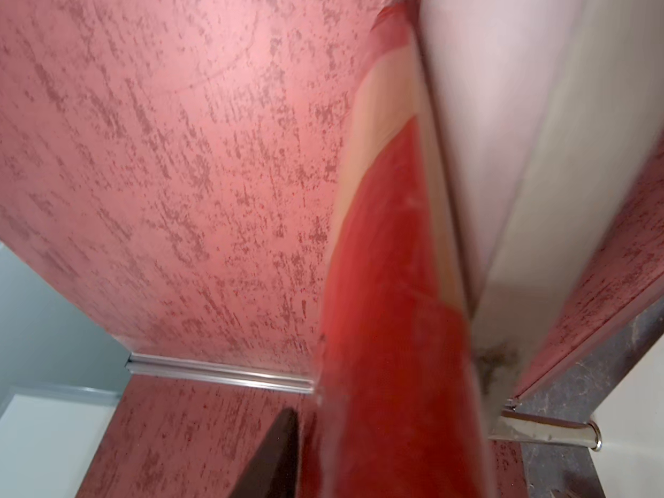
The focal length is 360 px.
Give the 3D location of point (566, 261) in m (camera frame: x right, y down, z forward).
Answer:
(0.039, 0.002, 0.058)

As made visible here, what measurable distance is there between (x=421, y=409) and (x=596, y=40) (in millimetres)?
52

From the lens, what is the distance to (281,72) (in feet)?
0.998

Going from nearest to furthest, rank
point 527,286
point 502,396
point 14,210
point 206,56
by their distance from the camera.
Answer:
point 527,286 < point 502,396 < point 206,56 < point 14,210

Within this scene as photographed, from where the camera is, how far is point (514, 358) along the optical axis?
0.246ft

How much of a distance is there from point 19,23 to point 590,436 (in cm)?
71.1

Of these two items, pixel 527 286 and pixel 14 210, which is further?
pixel 14 210

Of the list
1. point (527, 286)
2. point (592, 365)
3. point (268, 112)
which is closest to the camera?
point (527, 286)

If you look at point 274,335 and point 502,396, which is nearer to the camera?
point 502,396

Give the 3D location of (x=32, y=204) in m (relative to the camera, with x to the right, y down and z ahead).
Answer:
(-0.393, -0.058, 0.499)

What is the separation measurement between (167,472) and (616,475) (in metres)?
0.833

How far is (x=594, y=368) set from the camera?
21.75 inches

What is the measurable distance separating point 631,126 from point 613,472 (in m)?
0.530

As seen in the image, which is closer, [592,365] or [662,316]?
[662,316]

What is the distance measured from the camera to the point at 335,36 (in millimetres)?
273

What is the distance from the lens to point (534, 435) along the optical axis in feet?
1.471

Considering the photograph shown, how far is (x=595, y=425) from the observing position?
1.454ft

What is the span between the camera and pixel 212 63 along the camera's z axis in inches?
12.07

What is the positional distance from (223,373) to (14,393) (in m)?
0.509

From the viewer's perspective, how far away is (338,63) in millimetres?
290

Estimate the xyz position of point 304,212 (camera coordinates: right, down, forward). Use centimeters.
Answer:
(-3.1, -4.3, 43.7)

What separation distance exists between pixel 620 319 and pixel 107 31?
69.5 cm

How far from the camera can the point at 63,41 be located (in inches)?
12.27
